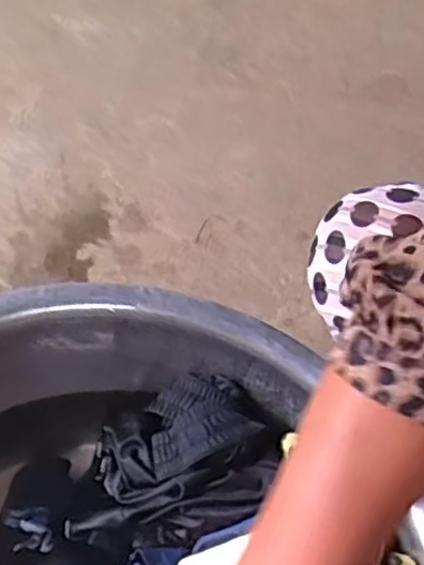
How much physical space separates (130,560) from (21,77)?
76.7cm

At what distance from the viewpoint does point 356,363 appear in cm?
32.6

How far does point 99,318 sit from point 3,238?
332 millimetres

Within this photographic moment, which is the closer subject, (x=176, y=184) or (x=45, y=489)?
(x=45, y=489)

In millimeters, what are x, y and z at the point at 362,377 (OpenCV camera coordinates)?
(70, 44, 321)

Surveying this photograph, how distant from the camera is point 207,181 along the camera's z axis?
102.6 cm

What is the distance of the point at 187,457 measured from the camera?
0.69 meters

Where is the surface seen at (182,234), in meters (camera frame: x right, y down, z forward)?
(-0.040, -0.067, 0.980)

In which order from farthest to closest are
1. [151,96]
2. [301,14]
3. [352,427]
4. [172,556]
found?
[301,14] → [151,96] → [172,556] → [352,427]

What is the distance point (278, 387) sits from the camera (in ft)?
2.30

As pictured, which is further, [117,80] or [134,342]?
[117,80]

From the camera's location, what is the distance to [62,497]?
74.0 centimetres

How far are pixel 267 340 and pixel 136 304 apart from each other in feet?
0.44

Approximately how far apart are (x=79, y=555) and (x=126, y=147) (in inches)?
23.32

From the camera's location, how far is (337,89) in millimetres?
1150

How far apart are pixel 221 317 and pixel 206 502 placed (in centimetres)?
17.7

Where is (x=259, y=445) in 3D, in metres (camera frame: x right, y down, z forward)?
(0.049, 0.164, 0.708)

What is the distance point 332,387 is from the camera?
0.33 meters

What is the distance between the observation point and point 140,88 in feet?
3.69

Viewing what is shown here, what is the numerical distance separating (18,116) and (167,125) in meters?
0.22

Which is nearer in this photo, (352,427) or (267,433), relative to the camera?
(352,427)

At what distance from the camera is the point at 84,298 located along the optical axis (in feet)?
2.31

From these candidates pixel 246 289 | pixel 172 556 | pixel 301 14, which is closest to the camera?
pixel 172 556
